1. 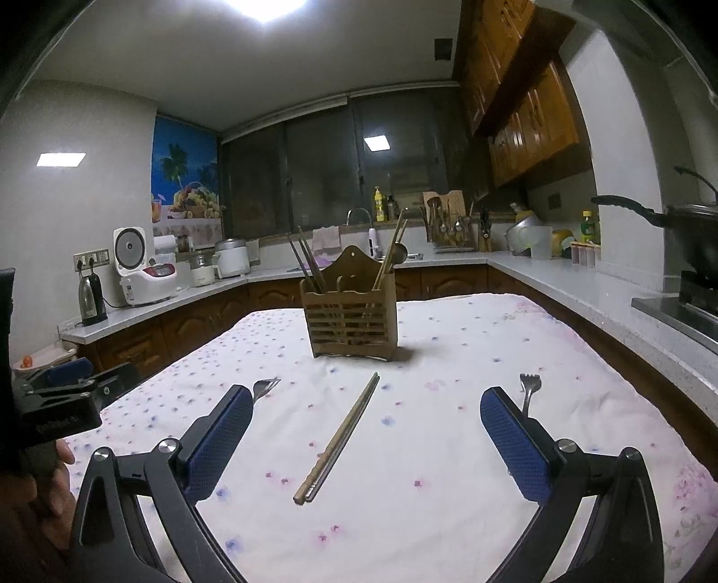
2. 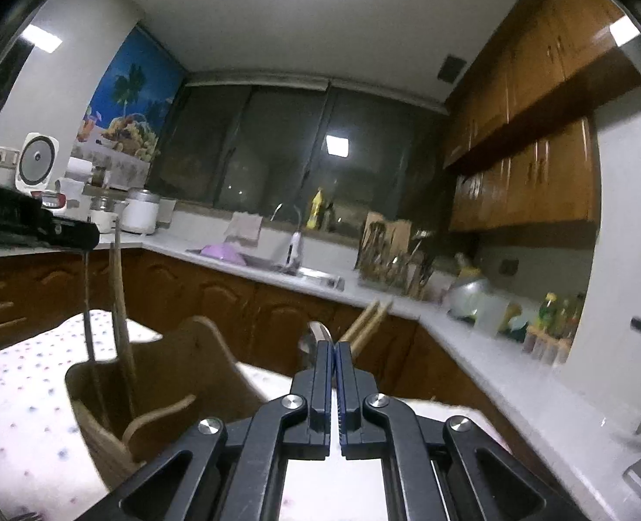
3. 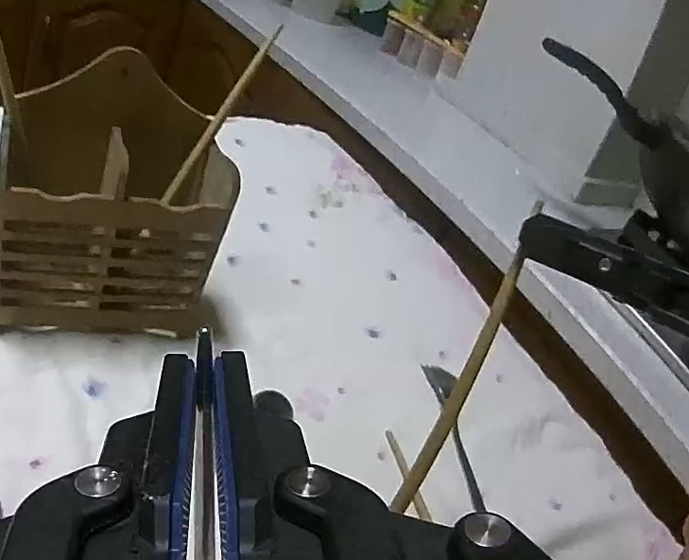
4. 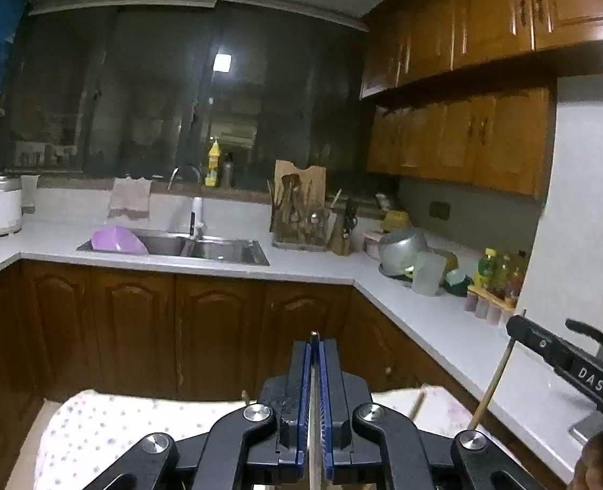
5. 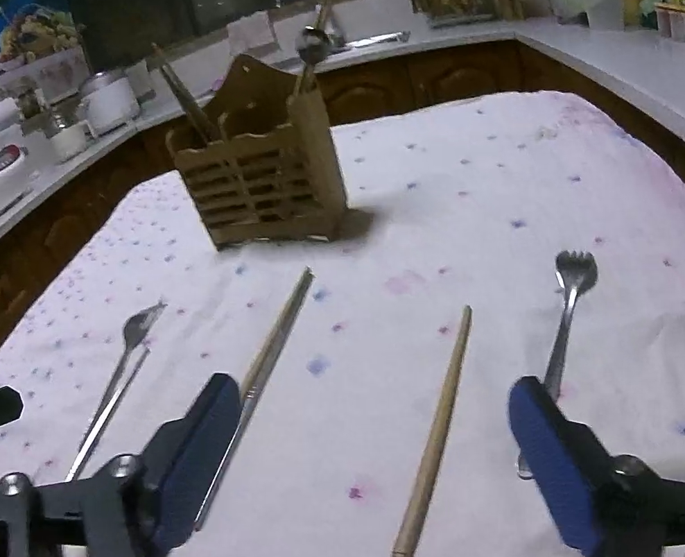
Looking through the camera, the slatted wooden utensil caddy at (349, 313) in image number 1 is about 44 cm away.
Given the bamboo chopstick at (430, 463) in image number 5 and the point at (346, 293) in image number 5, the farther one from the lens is the point at (346, 293) in image number 5.
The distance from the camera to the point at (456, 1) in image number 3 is 128 cm.
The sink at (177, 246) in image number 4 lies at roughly 149 cm from the camera.
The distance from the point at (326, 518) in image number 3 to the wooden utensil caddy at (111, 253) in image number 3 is 31 cm.
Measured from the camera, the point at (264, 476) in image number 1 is 21 cm away.
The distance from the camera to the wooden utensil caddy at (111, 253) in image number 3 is 34 cm.
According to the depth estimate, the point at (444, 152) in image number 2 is 167 cm from the camera.
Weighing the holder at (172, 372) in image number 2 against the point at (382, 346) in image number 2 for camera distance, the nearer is the holder at (172, 372) in image number 2.
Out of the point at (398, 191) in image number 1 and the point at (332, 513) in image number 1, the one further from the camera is the point at (398, 191) in image number 1.
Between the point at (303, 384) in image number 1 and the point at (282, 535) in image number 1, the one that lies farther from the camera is the point at (303, 384) in image number 1.
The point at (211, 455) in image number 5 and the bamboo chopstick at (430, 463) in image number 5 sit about 14 cm from each other.
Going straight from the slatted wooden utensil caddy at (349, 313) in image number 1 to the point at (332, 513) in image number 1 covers 31 cm.
